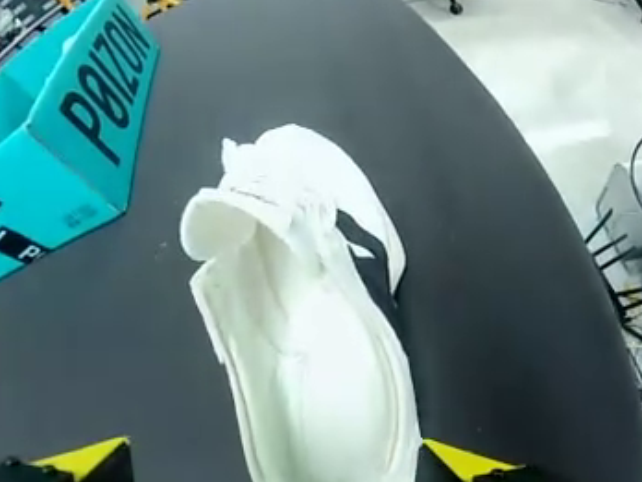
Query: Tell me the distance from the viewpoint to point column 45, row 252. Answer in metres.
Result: 0.394 m
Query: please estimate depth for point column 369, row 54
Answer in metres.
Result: 0.425 m
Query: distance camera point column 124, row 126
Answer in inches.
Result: 16.7 in
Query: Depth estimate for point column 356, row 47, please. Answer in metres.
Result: 0.439 m
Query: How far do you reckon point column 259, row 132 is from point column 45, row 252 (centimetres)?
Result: 29.8 cm
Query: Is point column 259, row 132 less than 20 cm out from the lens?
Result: nope
